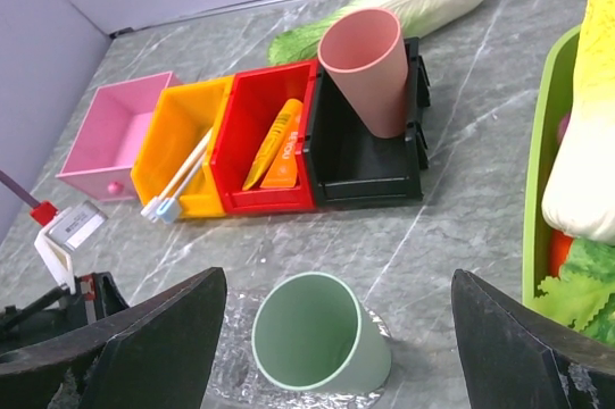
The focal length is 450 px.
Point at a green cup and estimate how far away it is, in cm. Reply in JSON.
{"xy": [316, 341], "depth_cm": 40.6}
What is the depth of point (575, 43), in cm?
42.4
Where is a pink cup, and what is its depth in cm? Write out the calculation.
Pixel: (362, 51)
Opposite edges: (354, 12), (376, 136)
Apparent span = sqrt((376 - 354)^2 + (136 - 12)^2) = 126 px
Real span: about 13.8 cm
Distance = focal length * real span / apparent span = 450 * 13.8 / 126 = 49.3 cm
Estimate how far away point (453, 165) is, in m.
0.497
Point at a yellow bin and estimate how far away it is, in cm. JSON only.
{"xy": [190, 108], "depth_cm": 63.5}
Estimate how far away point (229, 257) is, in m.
0.549
